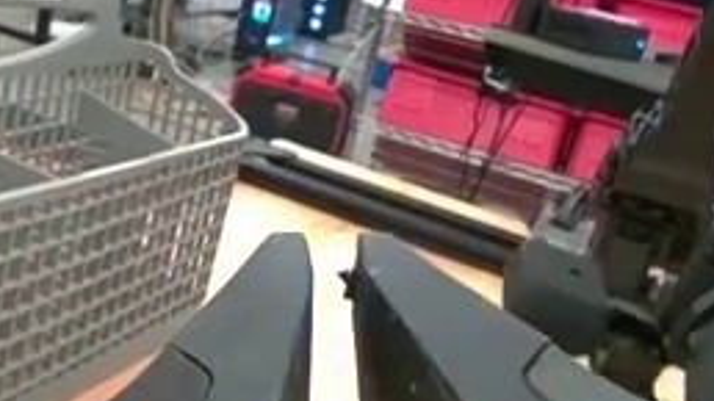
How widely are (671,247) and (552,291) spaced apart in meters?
0.366

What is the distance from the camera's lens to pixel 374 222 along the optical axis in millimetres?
825

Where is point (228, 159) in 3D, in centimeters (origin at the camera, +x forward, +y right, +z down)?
(51.8, -7.6, -2.4)

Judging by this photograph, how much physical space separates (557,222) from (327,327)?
34.2 centimetres

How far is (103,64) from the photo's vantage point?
0.519m

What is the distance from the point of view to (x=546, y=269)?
1.399 ft

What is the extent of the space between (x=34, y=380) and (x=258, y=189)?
438 mm

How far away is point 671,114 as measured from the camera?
2.232ft

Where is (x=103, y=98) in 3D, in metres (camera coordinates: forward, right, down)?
(0.532, -0.155, -0.062)

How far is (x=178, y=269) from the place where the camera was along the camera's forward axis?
20.37 inches

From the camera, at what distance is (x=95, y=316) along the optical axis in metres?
0.457

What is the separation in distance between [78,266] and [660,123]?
0.450 m

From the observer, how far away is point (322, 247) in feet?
2.450

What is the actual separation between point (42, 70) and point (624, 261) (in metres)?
0.499

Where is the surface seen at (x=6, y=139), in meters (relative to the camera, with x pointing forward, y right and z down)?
(0.468, -0.191, -0.033)

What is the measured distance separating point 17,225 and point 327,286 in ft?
1.108

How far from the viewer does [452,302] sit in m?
0.090

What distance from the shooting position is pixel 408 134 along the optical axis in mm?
2598
